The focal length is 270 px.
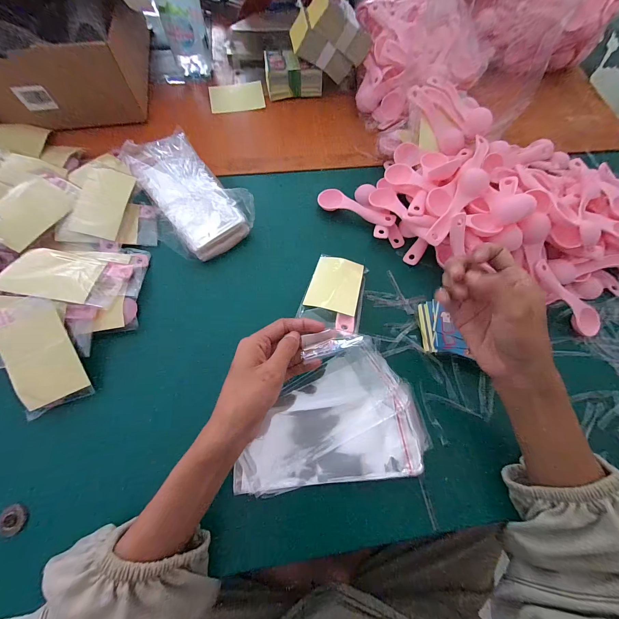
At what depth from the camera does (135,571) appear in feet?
0.642

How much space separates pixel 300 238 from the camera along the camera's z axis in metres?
0.400

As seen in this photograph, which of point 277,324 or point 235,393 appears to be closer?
point 235,393

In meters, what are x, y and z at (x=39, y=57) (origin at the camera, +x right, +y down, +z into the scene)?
(-0.349, -0.325, 0.352)

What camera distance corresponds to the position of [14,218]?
1.027ft

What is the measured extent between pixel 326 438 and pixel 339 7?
0.572 metres

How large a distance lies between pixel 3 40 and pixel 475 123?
2.086 feet

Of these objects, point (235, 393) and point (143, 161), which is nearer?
point (235, 393)

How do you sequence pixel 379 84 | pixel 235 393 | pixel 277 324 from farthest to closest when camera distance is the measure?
pixel 379 84
pixel 277 324
pixel 235 393

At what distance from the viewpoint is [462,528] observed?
1.201 feet

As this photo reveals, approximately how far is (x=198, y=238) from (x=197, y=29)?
0.362 metres

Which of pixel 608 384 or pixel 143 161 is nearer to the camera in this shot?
pixel 608 384

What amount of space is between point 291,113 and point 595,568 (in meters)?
0.654

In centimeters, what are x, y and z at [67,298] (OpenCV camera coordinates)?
(-26.2, -1.2, 29.5)

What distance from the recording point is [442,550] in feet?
1.193

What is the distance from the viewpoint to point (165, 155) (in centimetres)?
37.9

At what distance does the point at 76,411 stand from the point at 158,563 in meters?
0.200

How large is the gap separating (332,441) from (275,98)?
0.546 meters

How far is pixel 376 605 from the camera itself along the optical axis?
0.330m

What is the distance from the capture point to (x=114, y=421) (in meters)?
0.331

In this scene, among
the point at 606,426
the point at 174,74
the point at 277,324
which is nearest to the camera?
the point at 277,324

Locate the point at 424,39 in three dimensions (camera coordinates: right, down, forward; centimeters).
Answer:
(17.4, -40.7, 41.2)

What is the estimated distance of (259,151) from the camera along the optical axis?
438mm
